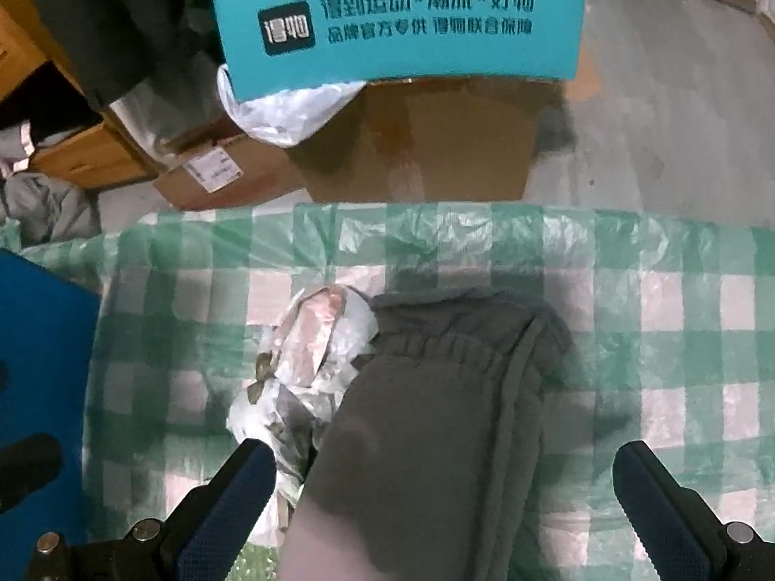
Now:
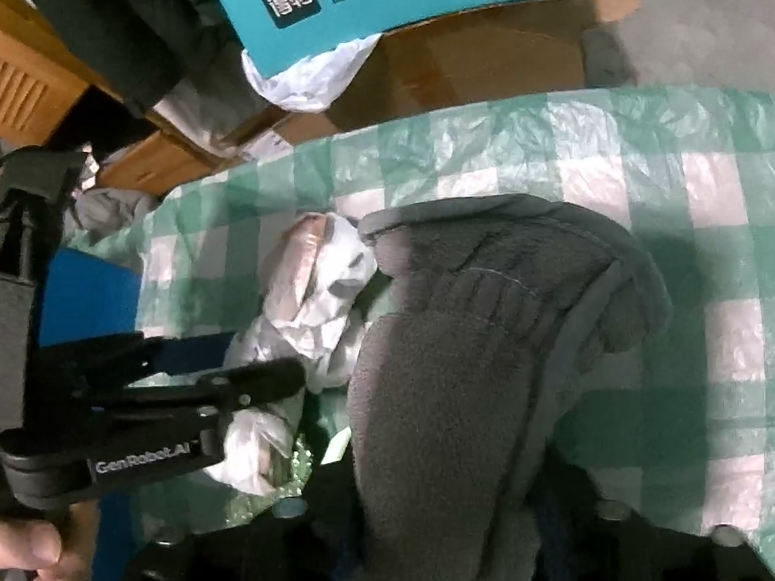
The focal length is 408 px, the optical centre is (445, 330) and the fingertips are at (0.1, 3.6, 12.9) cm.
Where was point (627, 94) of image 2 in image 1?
[606, 216]
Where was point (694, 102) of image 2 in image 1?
[658, 229]
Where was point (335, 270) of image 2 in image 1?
[353, 344]
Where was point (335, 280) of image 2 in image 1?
[357, 354]
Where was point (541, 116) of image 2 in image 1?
[536, 227]
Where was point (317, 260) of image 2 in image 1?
[334, 332]
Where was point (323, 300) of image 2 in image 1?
[344, 372]
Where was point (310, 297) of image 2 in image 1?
[325, 365]
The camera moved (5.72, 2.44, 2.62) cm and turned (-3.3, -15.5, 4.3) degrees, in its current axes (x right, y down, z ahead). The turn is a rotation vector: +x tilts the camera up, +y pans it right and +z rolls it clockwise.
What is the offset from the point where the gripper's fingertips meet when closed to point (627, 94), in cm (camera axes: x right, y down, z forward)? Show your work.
In image 1: (606, 216)
Lens distortion: too large to triangulate
Estimated depth ≈ 15.5 cm
Right of the camera ≈ 8.6 cm
Down from the camera ≈ -11.2 cm
Offset = (right, down, depth) - fingertips = (8.6, -11.2, 15.5) - (0.1, 3.6, 12.9) = (8.5, -14.8, 2.6) cm
Between the fingers? no
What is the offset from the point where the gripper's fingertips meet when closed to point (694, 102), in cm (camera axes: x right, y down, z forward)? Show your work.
In image 1: (658, 229)
Lens distortion: too large to triangulate
Estimated depth ≈ 14.5 cm
Right of the camera ≈ 11.8 cm
Down from the camera ≈ -10.8 cm
Offset = (right, down, depth) - fingertips = (11.8, -10.8, 14.5) - (0.1, 3.6, 12.9) = (11.7, -14.4, 1.6) cm
Between the fingers? no
